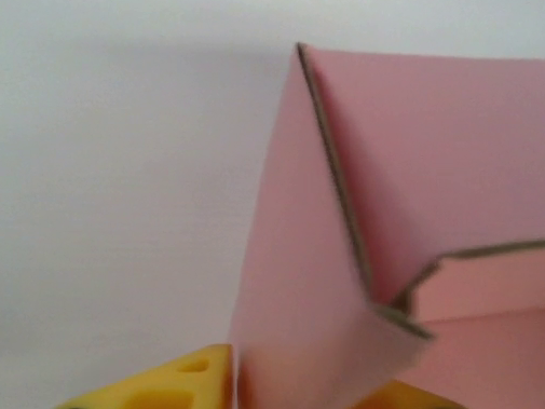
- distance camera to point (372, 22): 298 mm
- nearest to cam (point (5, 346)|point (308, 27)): point (5, 346)
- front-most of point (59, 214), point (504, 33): point (59, 214)
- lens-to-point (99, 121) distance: 213 mm
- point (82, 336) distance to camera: 179 mm
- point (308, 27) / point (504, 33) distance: 172 mm
